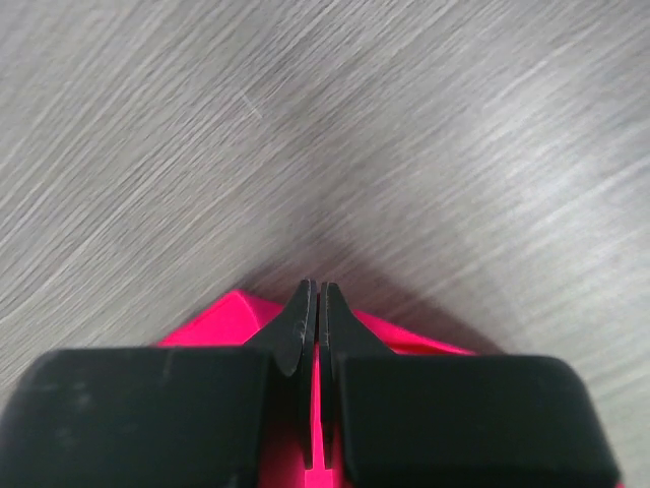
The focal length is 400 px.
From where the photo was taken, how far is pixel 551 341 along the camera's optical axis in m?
0.189

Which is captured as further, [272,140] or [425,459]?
[272,140]

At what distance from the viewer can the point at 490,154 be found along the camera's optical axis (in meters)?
0.168

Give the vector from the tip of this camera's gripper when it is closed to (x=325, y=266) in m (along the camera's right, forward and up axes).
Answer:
(0.002, 0.047, 0.006)

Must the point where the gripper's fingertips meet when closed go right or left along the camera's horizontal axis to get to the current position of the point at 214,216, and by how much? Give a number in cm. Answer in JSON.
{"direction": "left", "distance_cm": 5.3}

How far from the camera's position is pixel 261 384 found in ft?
0.130

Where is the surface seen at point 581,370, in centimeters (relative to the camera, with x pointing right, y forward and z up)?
(12.4, 19.1, -6.2)

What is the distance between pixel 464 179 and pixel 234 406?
0.162m

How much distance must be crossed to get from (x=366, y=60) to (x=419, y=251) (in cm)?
8.7

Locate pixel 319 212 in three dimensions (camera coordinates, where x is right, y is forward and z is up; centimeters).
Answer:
(-0.3, 18.9, 1.4)

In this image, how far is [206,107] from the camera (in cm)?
18.2

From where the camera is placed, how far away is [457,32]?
0.157m

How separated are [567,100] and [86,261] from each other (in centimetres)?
24.8

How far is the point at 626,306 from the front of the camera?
0.179 meters

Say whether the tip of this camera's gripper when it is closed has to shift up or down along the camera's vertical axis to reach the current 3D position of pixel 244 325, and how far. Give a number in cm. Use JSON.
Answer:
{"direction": "down", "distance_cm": 2.5}

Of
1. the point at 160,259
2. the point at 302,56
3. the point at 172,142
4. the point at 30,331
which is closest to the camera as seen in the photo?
the point at 302,56

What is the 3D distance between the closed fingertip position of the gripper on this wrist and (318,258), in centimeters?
4.8

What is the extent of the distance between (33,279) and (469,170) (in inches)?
9.72

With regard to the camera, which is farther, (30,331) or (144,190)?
(30,331)

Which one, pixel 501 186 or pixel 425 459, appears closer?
pixel 425 459

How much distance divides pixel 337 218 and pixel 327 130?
0.132ft

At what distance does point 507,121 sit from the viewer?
0.537ft

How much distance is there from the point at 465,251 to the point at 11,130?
236 millimetres

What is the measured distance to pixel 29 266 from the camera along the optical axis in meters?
0.228

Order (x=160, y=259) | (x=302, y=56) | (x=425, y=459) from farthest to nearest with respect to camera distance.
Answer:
1. (x=160, y=259)
2. (x=302, y=56)
3. (x=425, y=459)

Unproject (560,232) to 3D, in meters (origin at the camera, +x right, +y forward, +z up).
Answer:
(0.103, 0.174, 0.005)

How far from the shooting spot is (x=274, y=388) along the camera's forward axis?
0.144 ft
